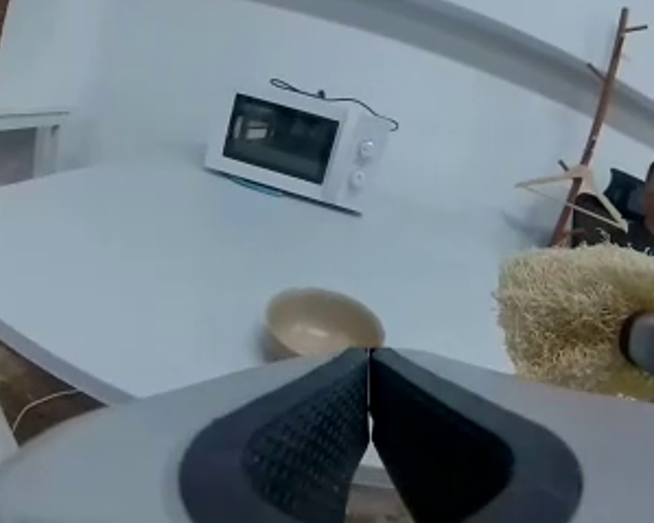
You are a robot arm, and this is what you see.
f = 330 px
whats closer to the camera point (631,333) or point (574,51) point (631,333)
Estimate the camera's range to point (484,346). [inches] 17.0 inches
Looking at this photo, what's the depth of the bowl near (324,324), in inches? 14.1 inches
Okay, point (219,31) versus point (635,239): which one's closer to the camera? point (635,239)
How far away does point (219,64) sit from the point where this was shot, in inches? 44.8 inches
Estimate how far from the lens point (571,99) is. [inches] 39.9 inches
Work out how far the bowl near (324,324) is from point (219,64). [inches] 48.1 inches
